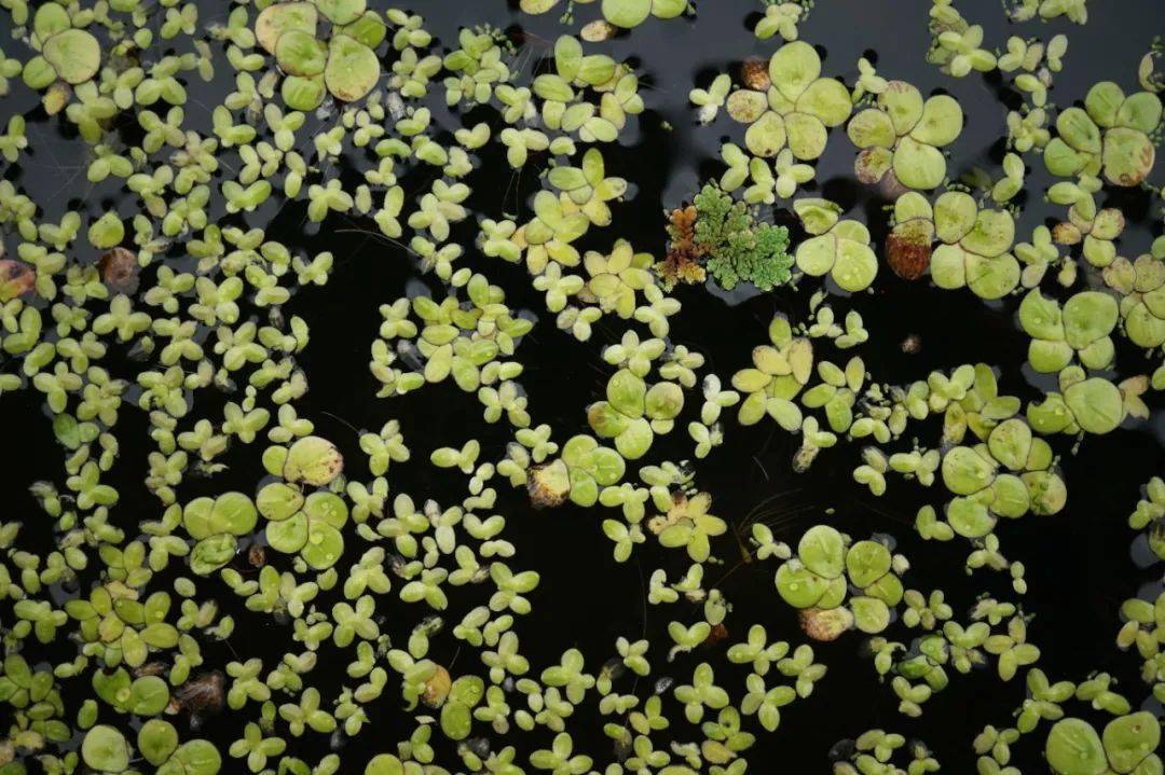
<question>Range to the pair of duckweed leaves seen at (791, 106) in centimeters? No need to be exact. Return JSON.</question>
<answer>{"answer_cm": 12}</answer>
<question>For the pair of duckweed leaves seen at (791, 106), is its width over 3 centimetres? Return JSON.</question>
<answer>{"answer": false}</answer>
<question>Camera-to-mossy green clump seen at (740, 243) range in centimeters? No need to be exact. Return JSON.</question>
<answer>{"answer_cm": 12}</answer>
